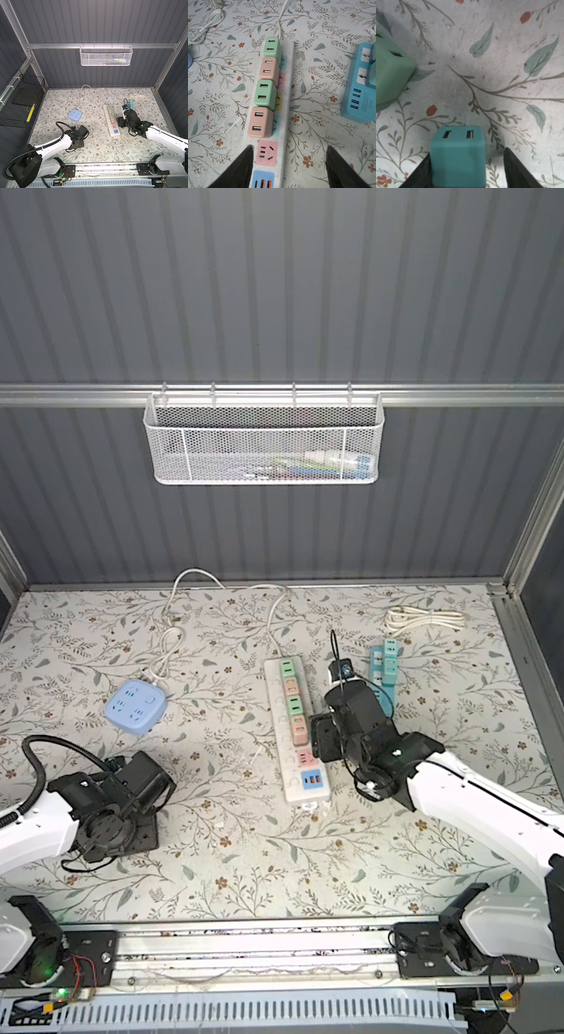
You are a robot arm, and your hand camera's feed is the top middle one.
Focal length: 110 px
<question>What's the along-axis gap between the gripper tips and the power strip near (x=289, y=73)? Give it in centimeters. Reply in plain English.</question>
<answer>Looking down the gripper's axis, the fingertips are behind the power strip near (x=289, y=73) by 15.3 cm.</answer>
